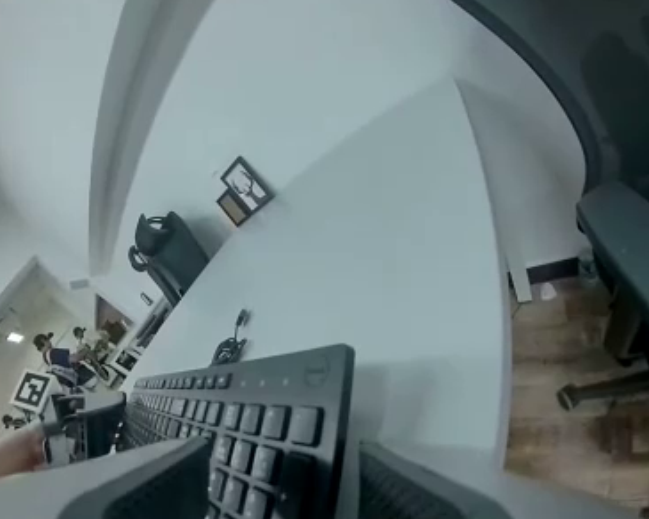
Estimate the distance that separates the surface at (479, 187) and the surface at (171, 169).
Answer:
About 47.6 inches
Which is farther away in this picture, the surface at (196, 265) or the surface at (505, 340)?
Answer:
The surface at (196, 265)
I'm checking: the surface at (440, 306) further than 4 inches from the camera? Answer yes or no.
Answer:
Yes
